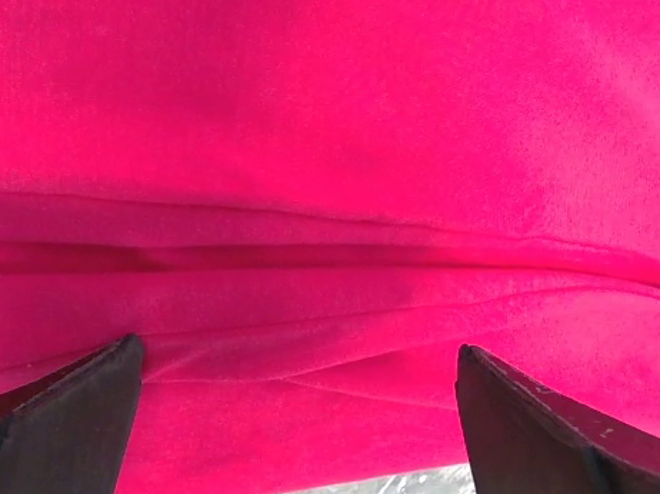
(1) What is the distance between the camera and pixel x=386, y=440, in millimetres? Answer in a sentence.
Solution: The camera is separated from pixel x=386, y=440 by 206 millimetres.
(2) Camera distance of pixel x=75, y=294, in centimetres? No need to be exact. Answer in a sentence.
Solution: In this image, the depth of pixel x=75, y=294 is roughly 14 centimetres.
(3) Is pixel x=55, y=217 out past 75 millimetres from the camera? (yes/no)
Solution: yes
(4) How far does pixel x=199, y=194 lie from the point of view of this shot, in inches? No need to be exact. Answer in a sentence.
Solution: Pixel x=199, y=194 sits 6 inches from the camera.
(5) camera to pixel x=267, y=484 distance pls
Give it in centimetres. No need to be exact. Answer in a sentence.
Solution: The distance from the camera to pixel x=267, y=484 is 19 centimetres.
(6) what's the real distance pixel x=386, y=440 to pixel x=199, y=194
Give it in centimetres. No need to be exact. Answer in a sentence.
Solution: The real-world distance between pixel x=386, y=440 and pixel x=199, y=194 is approximately 12 centimetres.
